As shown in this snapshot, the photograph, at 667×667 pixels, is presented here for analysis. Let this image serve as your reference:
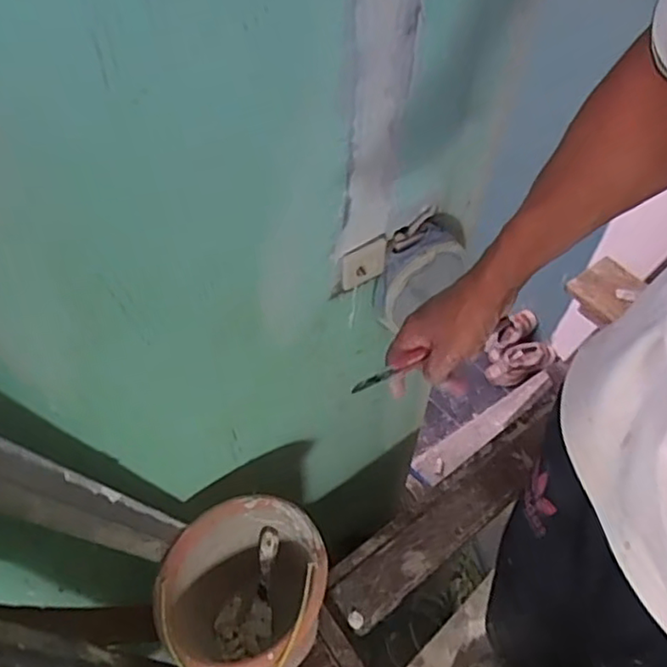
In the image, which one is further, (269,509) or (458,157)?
(269,509)

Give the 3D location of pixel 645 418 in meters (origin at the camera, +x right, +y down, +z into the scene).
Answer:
(0.231, 0.063, 0.473)

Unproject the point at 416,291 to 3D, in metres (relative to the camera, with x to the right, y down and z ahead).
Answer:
(0.138, -0.070, 1.054)

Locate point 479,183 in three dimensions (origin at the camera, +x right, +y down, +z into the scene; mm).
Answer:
(255, -261, 1096)

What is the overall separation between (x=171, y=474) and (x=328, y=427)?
38.0cm

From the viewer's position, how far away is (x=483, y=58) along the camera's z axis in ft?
2.916

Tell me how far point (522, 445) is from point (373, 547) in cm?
42.3

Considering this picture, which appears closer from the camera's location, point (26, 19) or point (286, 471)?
point (26, 19)

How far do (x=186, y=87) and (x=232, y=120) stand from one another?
0.077 m

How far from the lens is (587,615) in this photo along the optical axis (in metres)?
0.558

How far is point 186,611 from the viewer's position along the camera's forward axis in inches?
46.14

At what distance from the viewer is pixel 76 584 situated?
115.5 centimetres

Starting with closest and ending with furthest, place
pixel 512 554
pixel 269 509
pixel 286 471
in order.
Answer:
pixel 512 554 → pixel 269 509 → pixel 286 471

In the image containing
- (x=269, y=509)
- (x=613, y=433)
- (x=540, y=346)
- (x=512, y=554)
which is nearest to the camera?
(x=613, y=433)

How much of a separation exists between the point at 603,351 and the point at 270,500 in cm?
78.3

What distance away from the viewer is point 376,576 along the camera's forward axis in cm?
131.3

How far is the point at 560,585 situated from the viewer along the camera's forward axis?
60.0 cm

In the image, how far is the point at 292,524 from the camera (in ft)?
3.731

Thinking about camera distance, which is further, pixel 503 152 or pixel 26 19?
pixel 503 152

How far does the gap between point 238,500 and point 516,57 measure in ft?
2.886

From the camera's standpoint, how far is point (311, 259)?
96.4 centimetres

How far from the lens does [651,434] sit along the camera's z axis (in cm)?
46.9

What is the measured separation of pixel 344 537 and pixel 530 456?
0.860 m
